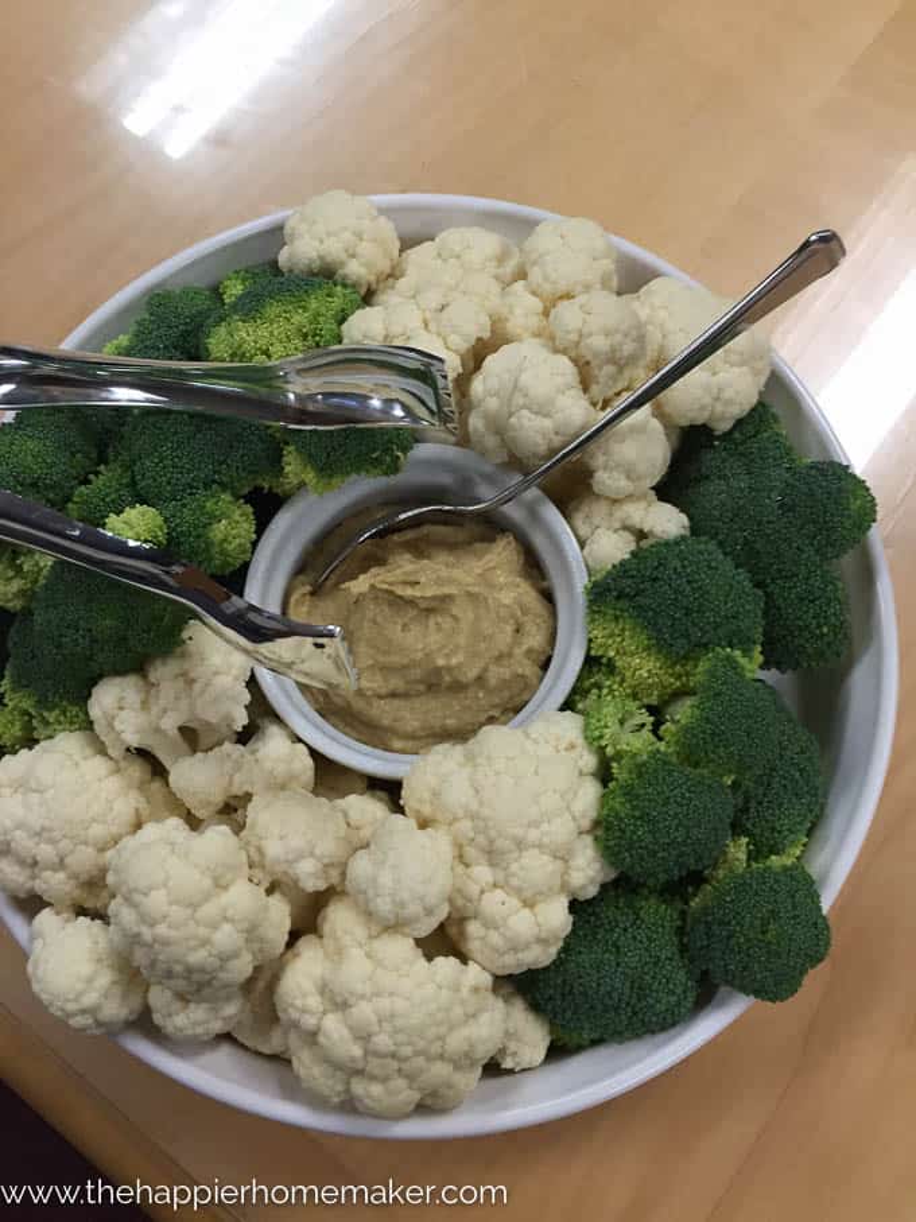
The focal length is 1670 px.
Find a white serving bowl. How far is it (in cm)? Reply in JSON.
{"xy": [418, 489], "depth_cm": 47.9}
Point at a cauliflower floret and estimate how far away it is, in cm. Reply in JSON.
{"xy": [512, 834], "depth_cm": 42.3}
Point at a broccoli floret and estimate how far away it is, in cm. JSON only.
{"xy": [779, 531], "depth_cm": 45.2}
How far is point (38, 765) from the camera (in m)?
0.432
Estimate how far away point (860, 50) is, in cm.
56.4
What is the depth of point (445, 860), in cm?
42.2
